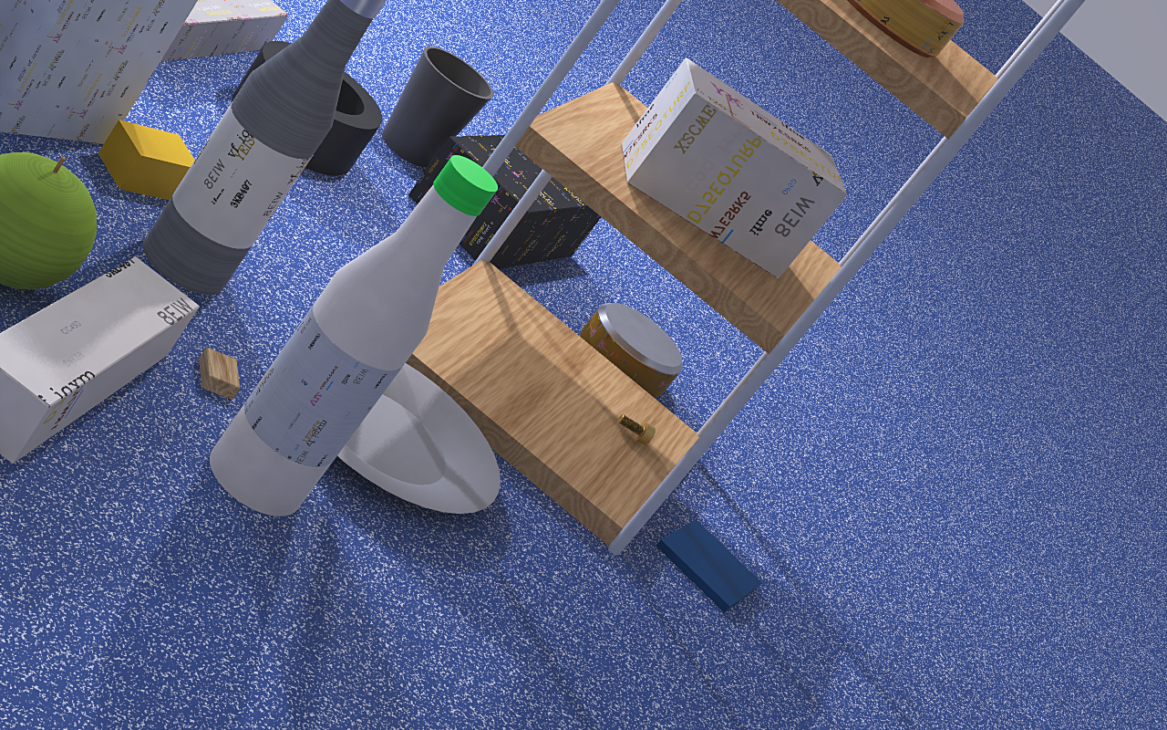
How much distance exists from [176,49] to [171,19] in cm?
22.1

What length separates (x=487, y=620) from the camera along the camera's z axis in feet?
3.637

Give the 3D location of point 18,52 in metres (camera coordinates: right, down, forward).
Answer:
(-0.361, -0.199, 1.184)

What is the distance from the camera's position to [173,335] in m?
1.092

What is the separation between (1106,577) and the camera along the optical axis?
1.871 m

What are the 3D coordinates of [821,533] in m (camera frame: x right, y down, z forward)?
(0.195, 0.138, 1.516)

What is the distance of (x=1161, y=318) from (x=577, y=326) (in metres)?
1.813

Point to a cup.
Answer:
(435, 106)

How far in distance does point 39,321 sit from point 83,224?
0.087m

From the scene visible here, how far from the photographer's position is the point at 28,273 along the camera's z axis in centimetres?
104.2

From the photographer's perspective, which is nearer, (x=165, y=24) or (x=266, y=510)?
(x=266, y=510)

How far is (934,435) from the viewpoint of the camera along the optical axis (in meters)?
1.886

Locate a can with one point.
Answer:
(635, 346)

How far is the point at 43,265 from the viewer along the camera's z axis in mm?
1042

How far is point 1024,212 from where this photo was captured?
3064 mm

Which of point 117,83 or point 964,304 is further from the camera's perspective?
point 964,304

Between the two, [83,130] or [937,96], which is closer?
[937,96]

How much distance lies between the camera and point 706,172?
124.1 cm

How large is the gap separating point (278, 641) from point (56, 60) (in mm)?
443
